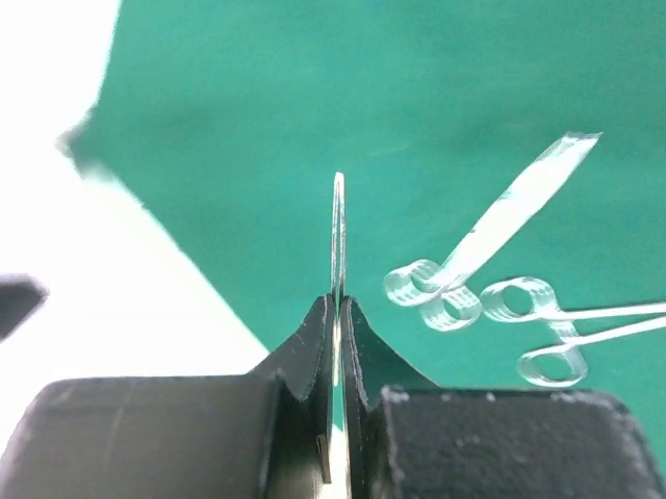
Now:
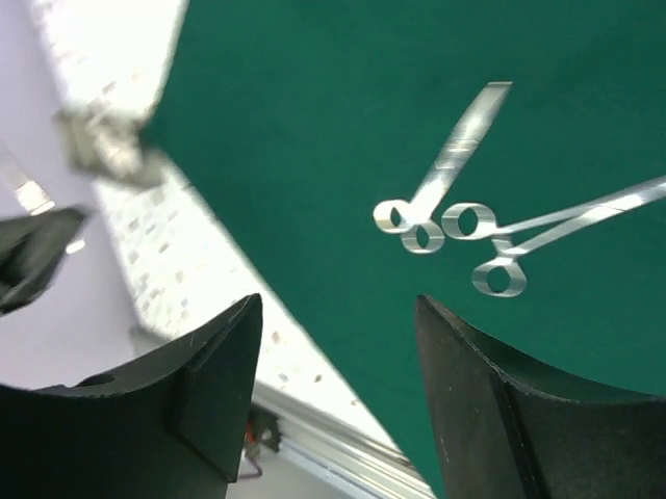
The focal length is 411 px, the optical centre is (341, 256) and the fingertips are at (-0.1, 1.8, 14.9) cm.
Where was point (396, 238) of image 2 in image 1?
[413, 310]
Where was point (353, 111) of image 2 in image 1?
[360, 147]
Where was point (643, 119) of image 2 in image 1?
out of view
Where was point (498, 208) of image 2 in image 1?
[563, 286]
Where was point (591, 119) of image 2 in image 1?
out of view
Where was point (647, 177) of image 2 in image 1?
out of view
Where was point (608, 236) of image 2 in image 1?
out of view
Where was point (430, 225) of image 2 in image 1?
[462, 296]
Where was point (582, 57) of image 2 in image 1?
out of view
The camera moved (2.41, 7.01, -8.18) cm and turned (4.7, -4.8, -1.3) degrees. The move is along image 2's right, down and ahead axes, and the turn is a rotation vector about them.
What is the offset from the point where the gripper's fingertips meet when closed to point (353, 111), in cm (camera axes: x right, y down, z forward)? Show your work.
Same point in image 1: (360, 147)
Lens distortion: small
Corrected for the turn = (360, 147) rotated by (-4.7, 4.8, 1.3) degrees = (396, 183)
Shift in y = 183 - 111 = 72 px
Pixels from centre = 183 - 256 = -73 px
Depth = (focal length × move down - pixels from centre × move ahead) / shift = (411 × 7.01 - (-73) × (-8.18)) / 72 = (2881.11 - 597.14) / 72 = 2283.97 / 72 = 31.7 cm
Right of the camera = (x - centre x) × depth / focal length = (353 - 341) × 31.7 / 411 = 0.9 cm
Down from the camera = (y - centre y) × depth / focal length = (111 - 256) × 31.7 / 411 = -11.2 cm
Offset = (right, down, depth) - fingertips = (0.9, -11.2, 31.7) - (-0.1, 1.8, 14.9) = (1.0, -13.0, 16.8) cm
Is that point where the fingertips would close? no
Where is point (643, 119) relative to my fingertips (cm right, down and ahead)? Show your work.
Same point in image 1: out of view, so can't triangulate
Estimated depth ≈ 21.7 cm
Right of the camera ≈ 16.2 cm
Down from the camera ≈ -7.4 cm
Offset = (right, down, depth) - fingertips = (16.2, -7.4, 21.7) - (-0.1, 1.8, 14.9) = (16.3, -9.2, 6.8) cm
Is that point where the fingertips would close? no
